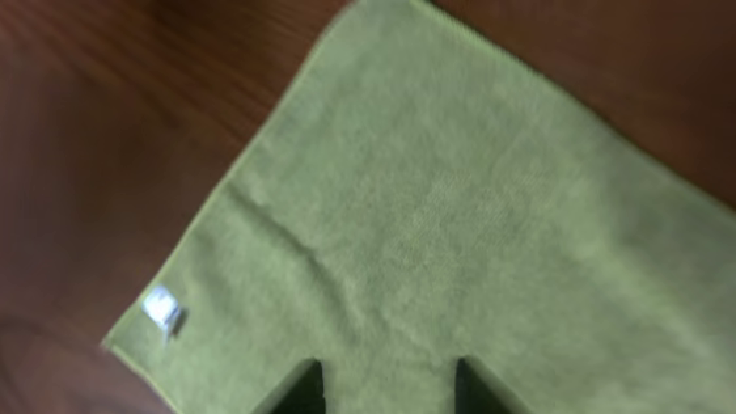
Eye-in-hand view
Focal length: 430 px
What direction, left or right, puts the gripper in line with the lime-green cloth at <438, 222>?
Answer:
That's right.
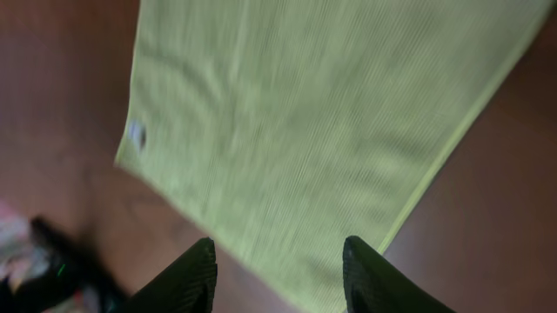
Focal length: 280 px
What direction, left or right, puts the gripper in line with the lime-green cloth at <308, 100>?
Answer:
That's right.
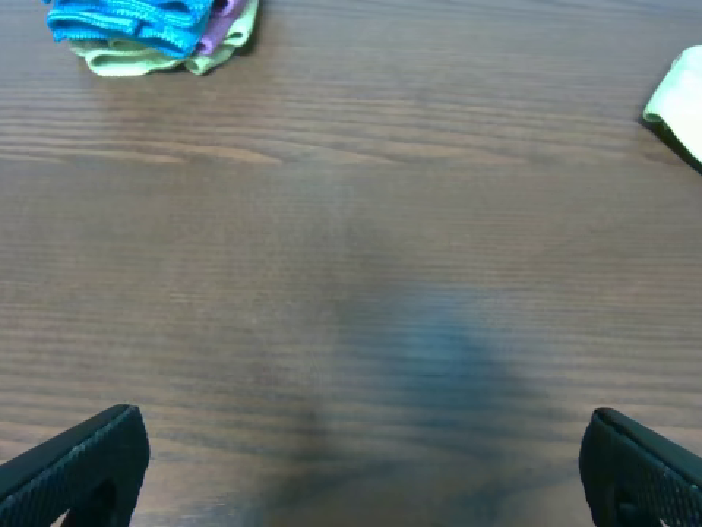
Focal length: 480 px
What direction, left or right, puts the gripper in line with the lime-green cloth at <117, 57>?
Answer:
That's left.
